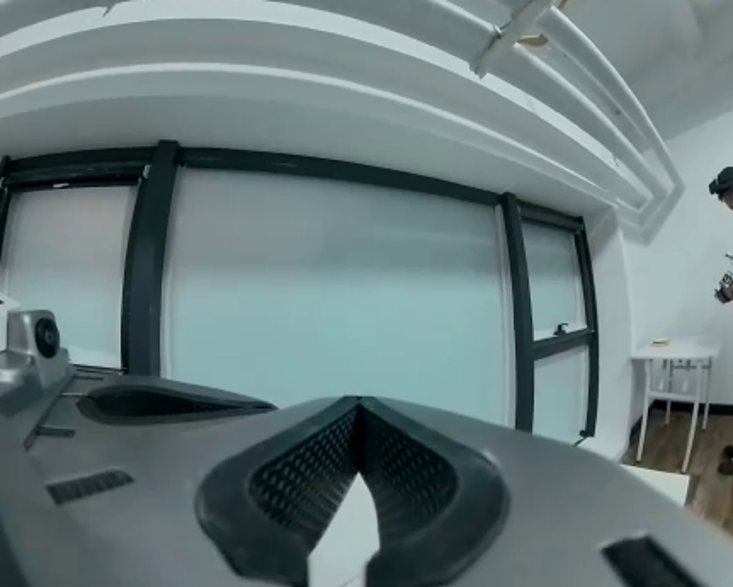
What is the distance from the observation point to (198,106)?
57.7cm

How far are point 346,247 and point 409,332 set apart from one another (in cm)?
44.9

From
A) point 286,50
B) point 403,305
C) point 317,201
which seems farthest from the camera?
point 403,305

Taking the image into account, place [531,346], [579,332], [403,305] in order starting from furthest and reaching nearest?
[579,332]
[531,346]
[403,305]

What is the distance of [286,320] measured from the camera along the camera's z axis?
0.918 meters

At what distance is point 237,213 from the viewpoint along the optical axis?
0.874m

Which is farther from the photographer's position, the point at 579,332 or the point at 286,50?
the point at 579,332

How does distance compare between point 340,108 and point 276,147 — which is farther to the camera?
point 276,147

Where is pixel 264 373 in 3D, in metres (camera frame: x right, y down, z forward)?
(-0.365, 0.293, 0.874)

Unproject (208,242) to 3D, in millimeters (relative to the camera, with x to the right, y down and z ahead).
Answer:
(-576, -181, 830)

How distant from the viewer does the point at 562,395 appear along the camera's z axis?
4.865 ft

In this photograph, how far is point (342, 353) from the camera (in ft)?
3.231

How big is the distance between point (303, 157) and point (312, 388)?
90.0cm

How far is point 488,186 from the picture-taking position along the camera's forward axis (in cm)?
121.6

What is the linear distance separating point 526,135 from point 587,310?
53.86 inches

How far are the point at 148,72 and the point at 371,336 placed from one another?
1.237m

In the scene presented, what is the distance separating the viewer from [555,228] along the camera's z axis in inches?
61.39

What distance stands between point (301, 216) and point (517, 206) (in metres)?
1.192

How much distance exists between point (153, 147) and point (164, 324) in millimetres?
667

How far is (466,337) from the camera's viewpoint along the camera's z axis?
3.979ft

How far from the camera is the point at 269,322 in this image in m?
0.895

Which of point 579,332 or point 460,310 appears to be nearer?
point 460,310

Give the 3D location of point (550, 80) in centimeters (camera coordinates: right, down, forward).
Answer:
(73.6, -81.3, 69.7)
